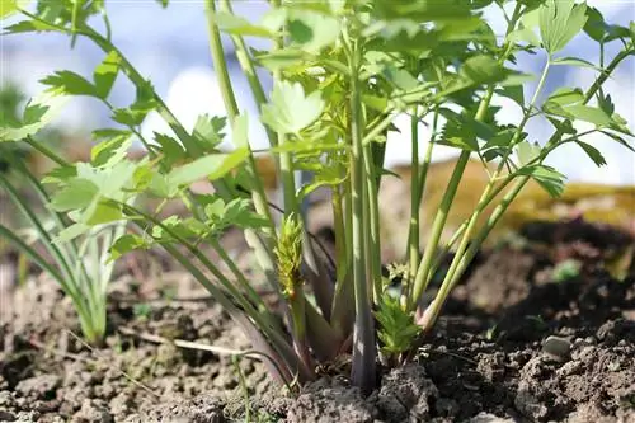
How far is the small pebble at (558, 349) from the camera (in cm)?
187.0
